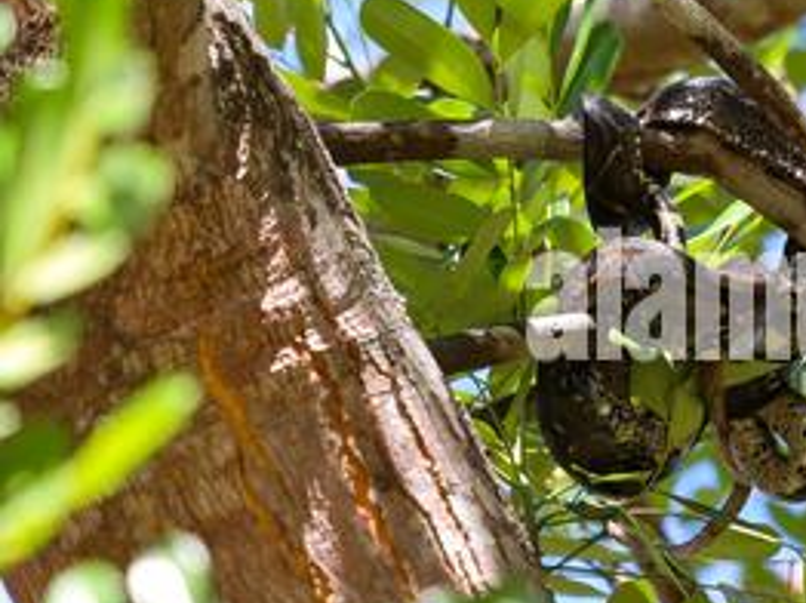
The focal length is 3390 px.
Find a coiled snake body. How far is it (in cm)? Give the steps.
Location: (604, 386)
Edge pixels: (659, 93), (678, 459)
Size in the image = √((678 - 659)² + (459 - 93)²) = 366 px
Real size ≈ 22.8 cm
Distance = focal length · real size / size in the image = 3390 · 22.8 / 366 = 211.2 cm
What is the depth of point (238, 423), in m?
1.800
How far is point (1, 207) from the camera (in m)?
1.337
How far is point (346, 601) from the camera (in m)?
1.762
